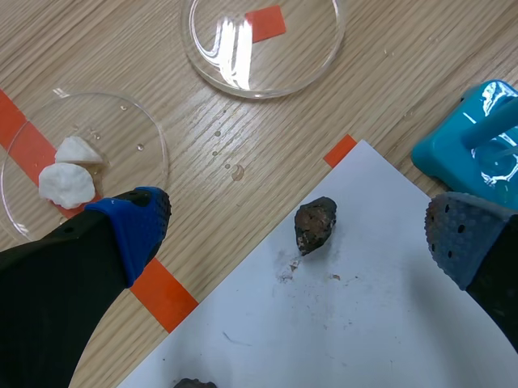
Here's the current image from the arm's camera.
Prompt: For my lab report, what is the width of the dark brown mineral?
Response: 17 mm

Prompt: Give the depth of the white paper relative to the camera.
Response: 151 mm

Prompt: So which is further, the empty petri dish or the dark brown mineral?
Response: The empty petri dish

